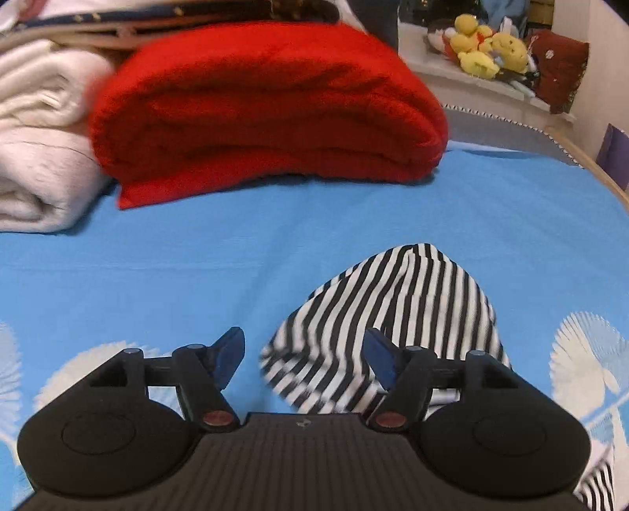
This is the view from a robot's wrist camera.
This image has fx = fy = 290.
1. Given the folded red blanket @ x=267, y=110 and the striped hood @ x=393, y=310, return the one farther from the camera.
The folded red blanket.
2. distance from camera to pixel x=539, y=330?
Around 11.0 inches.
3. please estimate depth for pixel x=351, y=243
Around 14.7 inches.
4. For this image, determine the depth of pixel x=455, y=138.
Around 24.2 inches.
5. How far into the scene is pixel x=337, y=277, counting from the camera?
Around 12.2 inches.
6. Which lies at the greater depth: pixel x=201, y=425 or pixel x=313, y=319?
Pixel x=313, y=319.
